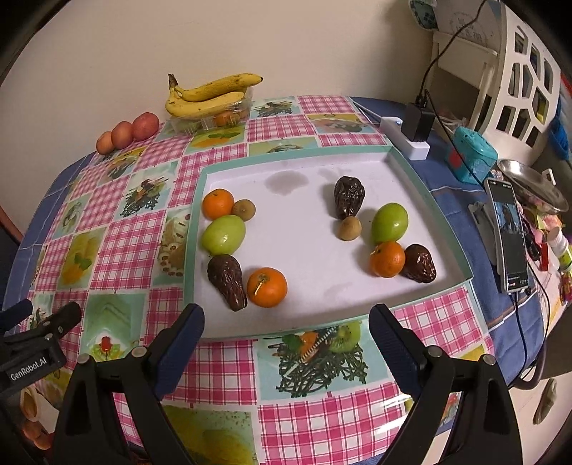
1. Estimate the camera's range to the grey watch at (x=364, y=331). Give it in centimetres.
I can't answer that: there isn't a grey watch in the photo.
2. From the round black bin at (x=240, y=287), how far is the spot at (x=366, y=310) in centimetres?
I don't see a round black bin.
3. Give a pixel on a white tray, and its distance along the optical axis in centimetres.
(x=296, y=315), 19.2 cm
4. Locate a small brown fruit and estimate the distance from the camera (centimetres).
(x=244, y=209), 23.7 cm
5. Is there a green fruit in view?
Yes
